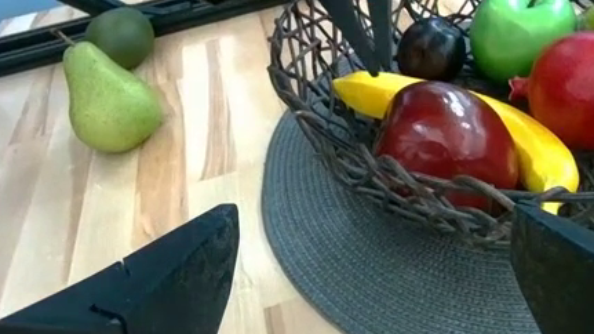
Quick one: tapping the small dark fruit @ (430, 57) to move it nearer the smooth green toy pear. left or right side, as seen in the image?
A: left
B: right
B

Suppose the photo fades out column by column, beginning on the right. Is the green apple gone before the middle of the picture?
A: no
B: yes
B

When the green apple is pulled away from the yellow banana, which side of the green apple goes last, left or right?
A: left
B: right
A

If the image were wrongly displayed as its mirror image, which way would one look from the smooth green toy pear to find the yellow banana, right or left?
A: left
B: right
A

